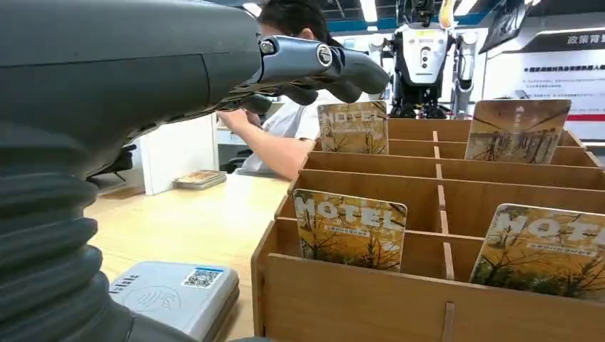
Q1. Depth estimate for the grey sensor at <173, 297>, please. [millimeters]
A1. approximately 195 millimeters

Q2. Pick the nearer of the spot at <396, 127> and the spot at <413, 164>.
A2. the spot at <413, 164>

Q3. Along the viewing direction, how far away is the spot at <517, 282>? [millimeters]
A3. approximately 140 millimeters

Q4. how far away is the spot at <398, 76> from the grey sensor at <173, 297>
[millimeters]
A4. approximately 1774 millimeters

